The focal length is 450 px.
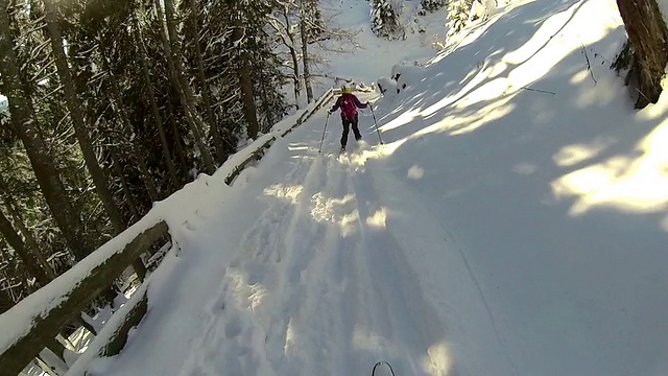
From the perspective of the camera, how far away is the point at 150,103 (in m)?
18.7

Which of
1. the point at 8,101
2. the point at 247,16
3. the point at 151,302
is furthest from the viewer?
the point at 247,16

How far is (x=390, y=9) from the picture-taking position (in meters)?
50.0

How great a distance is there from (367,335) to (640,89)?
4.41 m

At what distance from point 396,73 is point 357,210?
1798 centimetres

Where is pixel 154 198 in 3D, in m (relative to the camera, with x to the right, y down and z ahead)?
(-7.11, 0.44, 17.81)

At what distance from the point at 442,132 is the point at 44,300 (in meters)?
7.79

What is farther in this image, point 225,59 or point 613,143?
point 225,59

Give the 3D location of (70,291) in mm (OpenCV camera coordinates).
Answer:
(-2058, 811, 3500)

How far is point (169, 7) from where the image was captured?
43.9 ft

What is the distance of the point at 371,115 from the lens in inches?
758

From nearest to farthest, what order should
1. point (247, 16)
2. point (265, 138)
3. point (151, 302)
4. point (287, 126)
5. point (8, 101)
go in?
point (151, 302) < point (8, 101) < point (265, 138) < point (287, 126) < point (247, 16)

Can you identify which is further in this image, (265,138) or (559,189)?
(265,138)

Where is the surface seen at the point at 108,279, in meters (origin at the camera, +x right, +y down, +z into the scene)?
(-2.02, 0.82, 4.01)

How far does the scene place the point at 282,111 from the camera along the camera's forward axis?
2619 cm

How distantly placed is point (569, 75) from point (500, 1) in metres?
17.3

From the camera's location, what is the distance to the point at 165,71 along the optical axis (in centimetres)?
1973

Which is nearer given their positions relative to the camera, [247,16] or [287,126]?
[287,126]

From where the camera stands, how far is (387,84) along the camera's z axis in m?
23.7

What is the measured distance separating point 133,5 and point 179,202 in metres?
12.8

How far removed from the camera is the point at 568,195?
16.8 ft

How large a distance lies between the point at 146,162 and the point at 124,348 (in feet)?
57.9

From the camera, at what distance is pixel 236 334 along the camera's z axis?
433 centimetres
